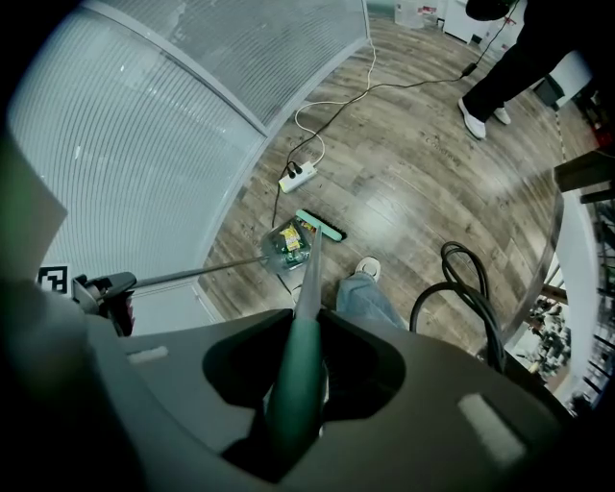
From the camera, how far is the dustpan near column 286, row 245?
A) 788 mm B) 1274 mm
A

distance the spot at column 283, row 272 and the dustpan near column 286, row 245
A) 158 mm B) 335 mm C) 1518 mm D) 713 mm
A

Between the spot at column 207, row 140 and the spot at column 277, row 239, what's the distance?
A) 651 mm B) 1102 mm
A

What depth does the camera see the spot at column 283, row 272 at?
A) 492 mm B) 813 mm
B

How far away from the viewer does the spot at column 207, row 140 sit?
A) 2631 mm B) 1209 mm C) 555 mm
C

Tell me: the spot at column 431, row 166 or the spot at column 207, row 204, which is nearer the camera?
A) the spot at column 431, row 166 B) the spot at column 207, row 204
A

